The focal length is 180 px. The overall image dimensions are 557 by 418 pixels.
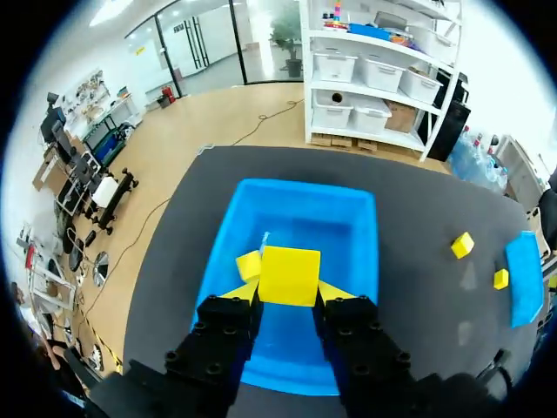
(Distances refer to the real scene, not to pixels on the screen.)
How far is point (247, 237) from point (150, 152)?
239.1 cm

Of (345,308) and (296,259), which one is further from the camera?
(296,259)

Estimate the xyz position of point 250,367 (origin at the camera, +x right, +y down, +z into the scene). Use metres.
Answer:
(-0.046, 0.195, 0.166)

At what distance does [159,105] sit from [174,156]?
8.377 feet

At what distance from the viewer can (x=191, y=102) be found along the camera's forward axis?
2.465 m

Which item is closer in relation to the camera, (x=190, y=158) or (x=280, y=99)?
(x=190, y=158)

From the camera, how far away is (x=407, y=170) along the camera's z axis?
1.058 feet

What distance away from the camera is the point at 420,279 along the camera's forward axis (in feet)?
0.683

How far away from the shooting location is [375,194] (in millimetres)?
294

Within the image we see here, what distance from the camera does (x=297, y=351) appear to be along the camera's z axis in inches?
7.00

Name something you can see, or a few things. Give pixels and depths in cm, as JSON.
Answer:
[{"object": "gripped yellow cube", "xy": [289, 272], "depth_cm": 10.0}]

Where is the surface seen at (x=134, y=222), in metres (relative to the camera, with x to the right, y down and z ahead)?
(-1.390, 0.086, 1.241)

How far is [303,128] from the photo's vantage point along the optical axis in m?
1.645

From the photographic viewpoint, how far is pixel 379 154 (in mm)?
1394

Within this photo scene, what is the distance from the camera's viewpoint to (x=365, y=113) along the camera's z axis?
116.3 cm

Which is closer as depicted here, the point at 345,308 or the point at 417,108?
the point at 345,308

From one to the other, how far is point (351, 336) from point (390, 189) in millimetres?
304

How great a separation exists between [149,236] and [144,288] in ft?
4.222
